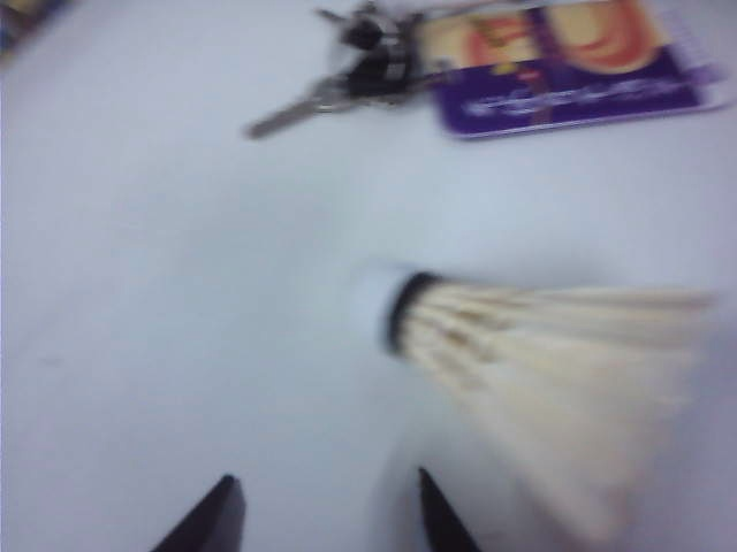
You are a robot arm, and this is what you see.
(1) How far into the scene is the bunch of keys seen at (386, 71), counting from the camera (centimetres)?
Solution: 19.9 centimetres
